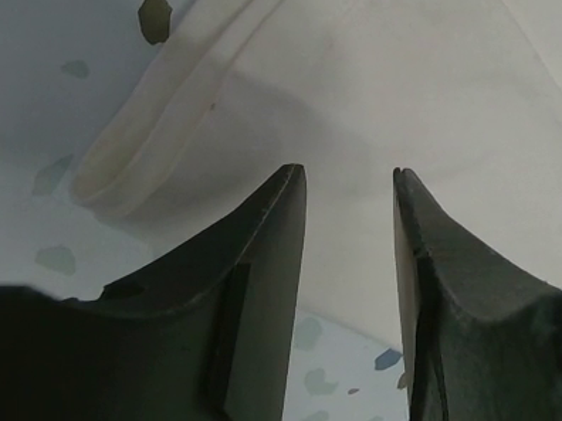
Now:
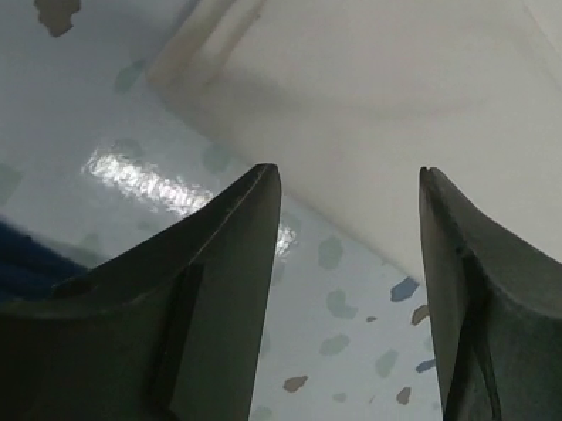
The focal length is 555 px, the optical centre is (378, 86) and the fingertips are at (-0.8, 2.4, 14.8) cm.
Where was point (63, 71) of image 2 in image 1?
out of view
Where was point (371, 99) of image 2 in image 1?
[352, 172]
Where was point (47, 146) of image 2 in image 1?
out of view
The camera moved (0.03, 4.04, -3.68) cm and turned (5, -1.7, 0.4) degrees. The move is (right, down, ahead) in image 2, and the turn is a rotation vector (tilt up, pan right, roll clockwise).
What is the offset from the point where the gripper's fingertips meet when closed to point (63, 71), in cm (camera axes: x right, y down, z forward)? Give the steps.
Same point in image 1: out of view, so can't triangulate
Depth by eye: about 17.2 cm
Right of the camera = (x - centre x) * depth / focal length = (63 - 378) * 17.2 / 555 = -9.8 cm
Down from the camera = (y - centre y) * depth / focal length = (71 - 86) * 17.2 / 555 = -0.5 cm
From the fingertips = (right, down, depth) - fingertips = (-9.8, -0.5, 17.2) - (-0.8, 2.4, 14.8) = (-9.0, -2.9, 2.4) cm
If I closed now, would that point be between the fingertips? no
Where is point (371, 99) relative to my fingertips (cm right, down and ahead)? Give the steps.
Same point in image 1: (352, 172)
Lens distortion: small
With the camera's turn undone = (352, 172) rotated by (-5, 1.7, -0.4) degrees = (369, 222)
Disparity in y = 222 - 99 = 123 px
Pixels from centre = 222 - 86 = 136 px
Depth = (focal length * move down - pixels from centre * move ahead) / disparity = (555 * 4.04 - 136 * (-3.68)) / 123 = (2242.2 - (-500.48)) / 123 = 2742.68 / 123 = 22.3 cm
Right of the camera = (x - centre x) * depth / focal length = (371 - 378) * 22.3 / 555 = -0.3 cm
Down from the camera = (y - centre y) * depth / focal length = (99 - 86) * 22.3 / 555 = 0.5 cm
From the fingertips = (right, down, depth) - fingertips = (-0.3, 0.5, 22.3) - (-0.8, 2.4, 14.8) = (0.5, -1.9, 7.5) cm
If I closed now, would that point be between the fingertips? no
